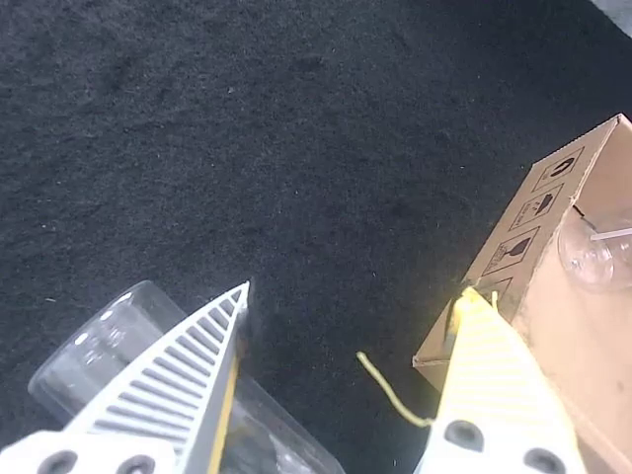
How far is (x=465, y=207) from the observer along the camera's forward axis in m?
0.223

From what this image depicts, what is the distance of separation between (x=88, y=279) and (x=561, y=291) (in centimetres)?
22.0

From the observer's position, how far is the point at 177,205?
17.3cm

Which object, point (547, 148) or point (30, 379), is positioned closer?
point (30, 379)

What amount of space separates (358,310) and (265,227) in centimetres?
5.1

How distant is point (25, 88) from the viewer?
17.0 centimetres

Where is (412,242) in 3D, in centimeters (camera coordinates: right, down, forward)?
(4.9, 0.5, 20.5)

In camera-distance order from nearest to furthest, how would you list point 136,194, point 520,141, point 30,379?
point 30,379
point 136,194
point 520,141

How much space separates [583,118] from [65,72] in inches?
11.50

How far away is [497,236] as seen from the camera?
0.704ft

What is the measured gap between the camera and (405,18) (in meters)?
0.261

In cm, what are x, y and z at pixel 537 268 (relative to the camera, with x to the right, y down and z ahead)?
(8.5, 1.4, 16.5)

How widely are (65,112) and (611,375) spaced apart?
27.4cm

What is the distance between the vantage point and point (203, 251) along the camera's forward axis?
17.0cm

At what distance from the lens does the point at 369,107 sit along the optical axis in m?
0.227

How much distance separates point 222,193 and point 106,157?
0.045 m

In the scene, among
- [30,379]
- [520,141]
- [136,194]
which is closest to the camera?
[30,379]

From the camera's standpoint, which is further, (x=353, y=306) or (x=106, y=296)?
(x=353, y=306)

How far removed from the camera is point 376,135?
0.221m

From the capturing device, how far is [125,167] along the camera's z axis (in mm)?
172

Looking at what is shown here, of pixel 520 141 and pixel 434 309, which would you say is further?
pixel 520 141

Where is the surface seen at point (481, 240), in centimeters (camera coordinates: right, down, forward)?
(8.6, 0.5, 21.9)

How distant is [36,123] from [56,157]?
0.016 metres
